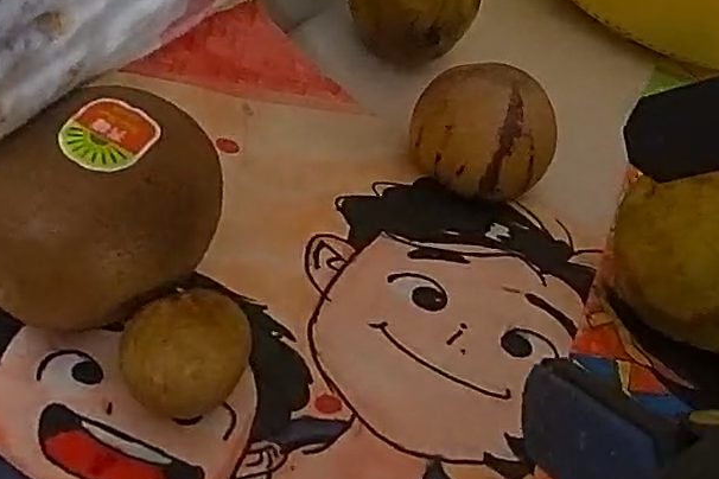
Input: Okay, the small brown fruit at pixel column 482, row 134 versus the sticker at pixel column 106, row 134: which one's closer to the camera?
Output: The sticker.
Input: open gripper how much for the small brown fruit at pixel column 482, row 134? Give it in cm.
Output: Roughly 4.8 centimeters.
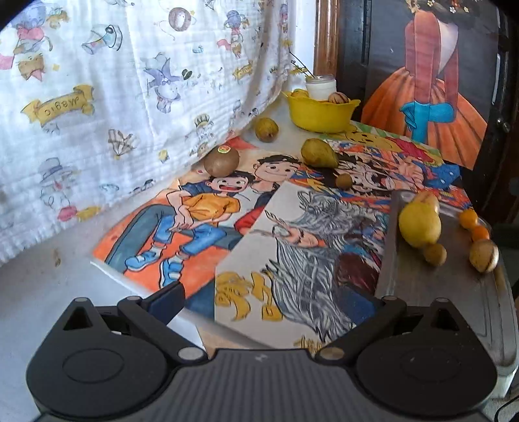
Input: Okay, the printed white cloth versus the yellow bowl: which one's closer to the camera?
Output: The printed white cloth.
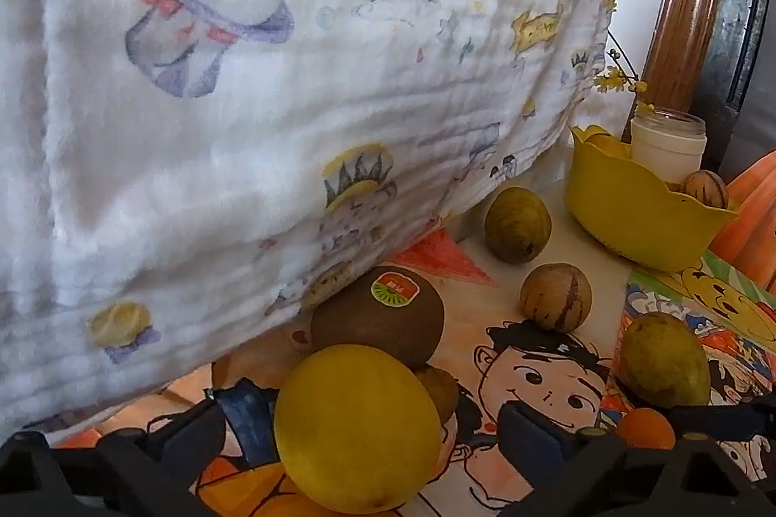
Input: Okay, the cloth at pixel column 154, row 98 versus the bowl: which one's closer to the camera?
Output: The cloth.
